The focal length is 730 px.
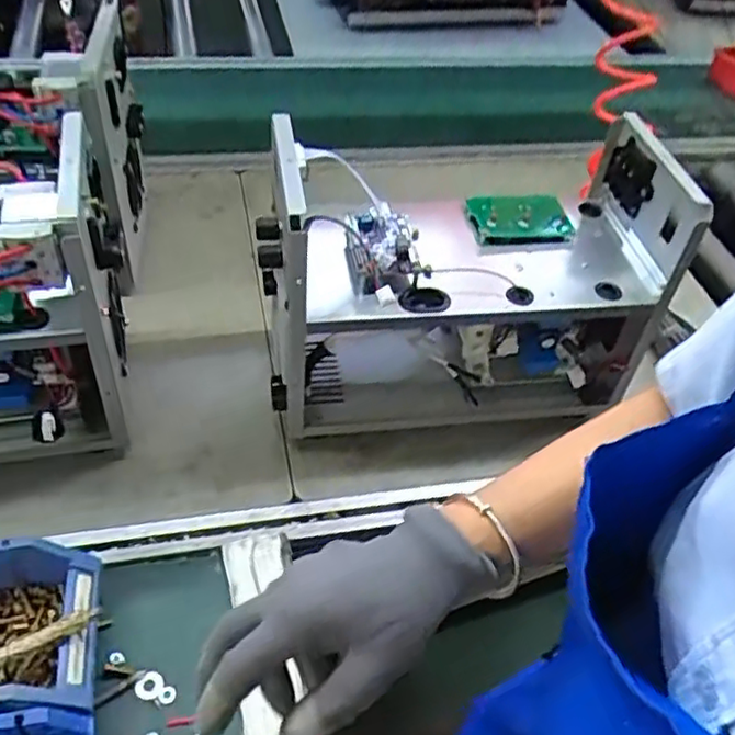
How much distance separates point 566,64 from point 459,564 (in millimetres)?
1460

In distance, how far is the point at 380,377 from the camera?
0.808m

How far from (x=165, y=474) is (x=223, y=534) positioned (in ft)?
0.287

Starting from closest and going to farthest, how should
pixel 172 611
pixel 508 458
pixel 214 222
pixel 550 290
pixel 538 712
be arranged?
pixel 538 712 → pixel 172 611 → pixel 550 290 → pixel 508 458 → pixel 214 222

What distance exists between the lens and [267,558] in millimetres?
643

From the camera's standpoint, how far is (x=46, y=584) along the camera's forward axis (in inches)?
23.08

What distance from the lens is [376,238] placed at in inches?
27.68

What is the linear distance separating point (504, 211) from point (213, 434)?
1.255ft

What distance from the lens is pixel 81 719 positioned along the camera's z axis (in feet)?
1.658

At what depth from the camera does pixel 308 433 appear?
747mm

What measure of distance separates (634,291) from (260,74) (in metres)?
0.954

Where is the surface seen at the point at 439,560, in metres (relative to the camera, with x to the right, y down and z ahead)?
(0.038, 0.102, 0.390)

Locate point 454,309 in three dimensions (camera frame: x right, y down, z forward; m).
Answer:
(0.080, -0.053, 0.674)

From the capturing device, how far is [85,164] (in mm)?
644

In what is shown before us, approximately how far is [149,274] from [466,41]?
0.918 m

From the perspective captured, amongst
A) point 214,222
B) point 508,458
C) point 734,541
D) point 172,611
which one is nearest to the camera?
point 734,541

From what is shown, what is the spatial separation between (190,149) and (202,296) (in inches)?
12.30

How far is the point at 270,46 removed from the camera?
1343mm

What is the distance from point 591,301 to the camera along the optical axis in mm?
696

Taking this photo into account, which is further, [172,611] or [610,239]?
[610,239]

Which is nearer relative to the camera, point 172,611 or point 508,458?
point 172,611

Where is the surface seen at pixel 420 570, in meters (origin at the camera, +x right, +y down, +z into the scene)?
(0.028, 0.107, 0.387)

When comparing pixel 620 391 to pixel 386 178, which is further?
pixel 386 178
